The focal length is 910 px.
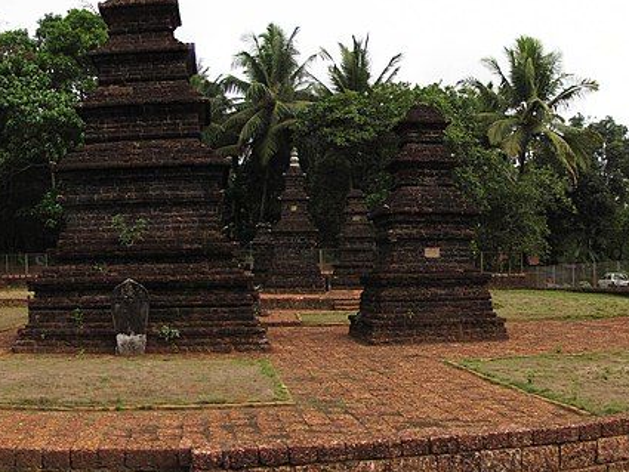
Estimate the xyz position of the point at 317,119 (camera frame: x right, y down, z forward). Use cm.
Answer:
(13, -529, 4081)

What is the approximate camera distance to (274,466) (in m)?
6.33

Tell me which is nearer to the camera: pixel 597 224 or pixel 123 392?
pixel 123 392

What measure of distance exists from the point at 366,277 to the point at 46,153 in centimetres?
2418

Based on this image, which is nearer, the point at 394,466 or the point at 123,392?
the point at 394,466

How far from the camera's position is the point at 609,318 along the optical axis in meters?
20.7

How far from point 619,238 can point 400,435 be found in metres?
45.8

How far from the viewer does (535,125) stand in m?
41.5

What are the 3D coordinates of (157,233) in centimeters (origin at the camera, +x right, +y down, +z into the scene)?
(-251, -5, 1457)

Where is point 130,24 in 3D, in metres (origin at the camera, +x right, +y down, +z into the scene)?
(-3.11, -3.58, 15.22)

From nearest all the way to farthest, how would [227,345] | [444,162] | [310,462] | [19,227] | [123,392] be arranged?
[310,462] < [123,392] < [227,345] < [444,162] < [19,227]

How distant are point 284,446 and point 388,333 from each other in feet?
29.5

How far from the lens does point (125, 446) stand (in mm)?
6613

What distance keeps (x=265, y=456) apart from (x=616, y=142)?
5051 cm

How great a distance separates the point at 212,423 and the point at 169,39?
929cm

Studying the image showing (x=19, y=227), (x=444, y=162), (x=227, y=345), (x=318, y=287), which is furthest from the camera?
(x=19, y=227)

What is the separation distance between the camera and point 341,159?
40.5 m

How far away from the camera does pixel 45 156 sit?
1500 inches

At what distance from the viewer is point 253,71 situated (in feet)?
151

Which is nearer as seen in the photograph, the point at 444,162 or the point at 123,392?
the point at 123,392

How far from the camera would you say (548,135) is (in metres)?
41.2

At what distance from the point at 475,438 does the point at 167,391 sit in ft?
11.4

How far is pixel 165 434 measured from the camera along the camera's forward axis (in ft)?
23.2
